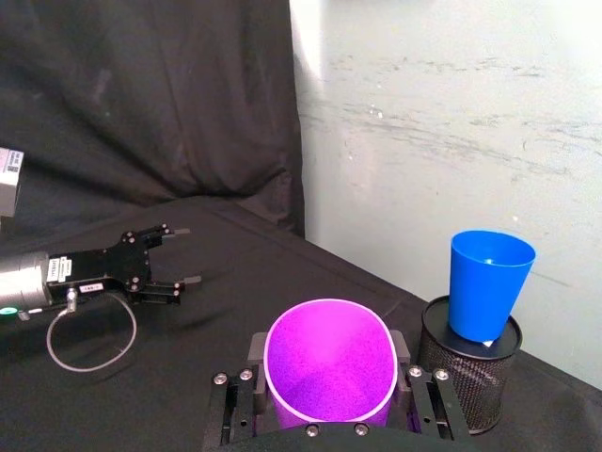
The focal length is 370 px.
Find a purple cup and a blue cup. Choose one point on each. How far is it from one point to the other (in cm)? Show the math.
Purple cup: at (329, 353), depth: about 17.1 cm
Blue cup: at (480, 249), depth: about 33.2 cm
Offset in the image plane: about 15.3 cm
Depth offset = 33.2 - 17.1 = 16.1 cm
Straight-line distance = sqrt(offset in the image plane^2 + depth offset^2) = sqrt(15.3^2 + 16.1^2) = 22.2 cm
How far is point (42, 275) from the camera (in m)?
0.37
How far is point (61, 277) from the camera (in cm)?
37.3
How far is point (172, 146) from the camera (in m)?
0.79
